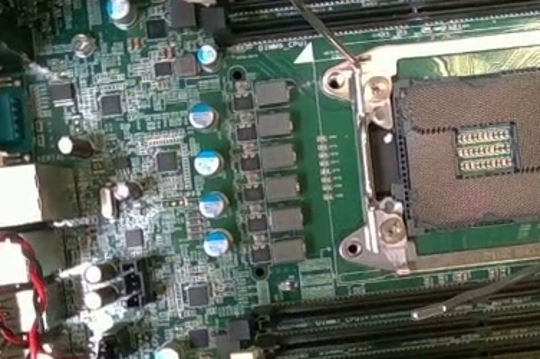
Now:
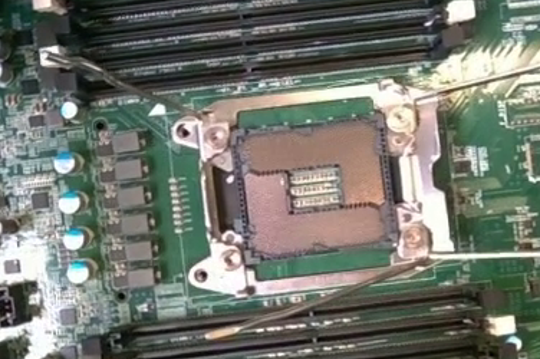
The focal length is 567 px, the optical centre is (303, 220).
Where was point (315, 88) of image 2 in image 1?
[487, 33]
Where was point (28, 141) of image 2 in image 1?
[152, 92]
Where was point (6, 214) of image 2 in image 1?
[127, 177]
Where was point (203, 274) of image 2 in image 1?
[353, 248]
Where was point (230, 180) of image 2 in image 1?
[388, 139]
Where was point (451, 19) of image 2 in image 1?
out of view
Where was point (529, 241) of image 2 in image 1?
out of view
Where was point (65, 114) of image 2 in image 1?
[202, 59]
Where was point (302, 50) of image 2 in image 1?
out of view
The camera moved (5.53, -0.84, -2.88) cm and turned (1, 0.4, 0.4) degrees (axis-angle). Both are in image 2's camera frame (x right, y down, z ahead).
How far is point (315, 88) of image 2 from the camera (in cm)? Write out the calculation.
Same point in image 1: (487, 33)
Lens distortion: small
Without the rotation = (487, 33) rotated by (-1, -0.4, -0.4) degrees = (480, 43)
Disparity in x = 480 − 315 = 165 px
Pixels from centre = 480 − 303 = 177 px
Depth = (focal length × move right − pixels from centre × move ahead) / disparity = (567 × 5.53 − 177 × (-2.88)) / 165 = (3135.51 − (-509.76)) / 165 = 3645.27 / 165 = 22.1 cm
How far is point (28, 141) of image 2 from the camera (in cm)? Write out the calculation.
Same point in image 1: (152, 92)
Lens distortion: small
Without the rotation = (152, 92) rotated by (-1, -0.4, -0.4) degrees = (147, 103)
Disparity in x = 147 − 28 = 119 px
Pixels from centre = 147 − 303 = -156 px
Depth = (focal length × move right − pixels from centre × move ahead) / disparity = (567 × 5.53 − (-156) × (-2.88)) / 119 = (3135.51 − 449.28) / 119 = 2686.23 / 119 = 22.6 cm
